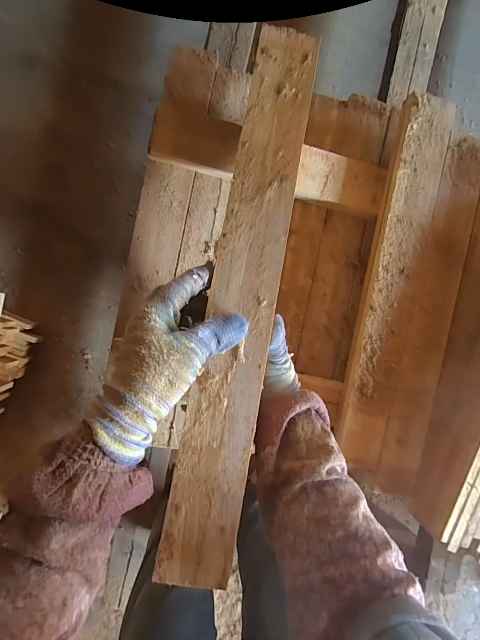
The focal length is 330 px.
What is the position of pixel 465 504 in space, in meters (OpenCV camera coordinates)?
(0.283, 0.231, 0.416)

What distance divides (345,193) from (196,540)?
440mm

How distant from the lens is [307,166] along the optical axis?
1.468ft

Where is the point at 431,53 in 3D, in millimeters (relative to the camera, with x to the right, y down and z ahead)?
(599, -837, 1040)

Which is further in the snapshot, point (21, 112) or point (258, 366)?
point (21, 112)

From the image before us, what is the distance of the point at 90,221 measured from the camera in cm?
96.1

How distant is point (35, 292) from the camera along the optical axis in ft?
3.096

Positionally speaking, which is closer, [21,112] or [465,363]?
[465,363]

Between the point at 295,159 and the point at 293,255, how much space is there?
0.167 meters

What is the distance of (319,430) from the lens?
1.135 ft

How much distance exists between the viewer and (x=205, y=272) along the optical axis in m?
0.302

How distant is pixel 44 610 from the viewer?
207mm

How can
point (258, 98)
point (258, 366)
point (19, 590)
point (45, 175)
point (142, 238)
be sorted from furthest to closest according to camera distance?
1. point (45, 175)
2. point (142, 238)
3. point (258, 98)
4. point (258, 366)
5. point (19, 590)

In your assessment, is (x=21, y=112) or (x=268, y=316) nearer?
(x=268, y=316)

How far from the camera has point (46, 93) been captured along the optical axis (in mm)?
973

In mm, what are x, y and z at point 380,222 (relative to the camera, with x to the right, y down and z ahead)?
(192, -134, 454)

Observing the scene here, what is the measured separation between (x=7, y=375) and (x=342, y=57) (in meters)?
1.524

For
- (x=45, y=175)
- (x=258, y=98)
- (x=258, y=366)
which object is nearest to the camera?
(x=258, y=366)

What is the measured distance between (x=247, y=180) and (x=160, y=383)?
208 millimetres

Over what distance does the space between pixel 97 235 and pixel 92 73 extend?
48.9 cm

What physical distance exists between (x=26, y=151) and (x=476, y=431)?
1.240 m

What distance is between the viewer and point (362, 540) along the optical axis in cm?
27.6

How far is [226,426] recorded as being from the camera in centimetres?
28.6
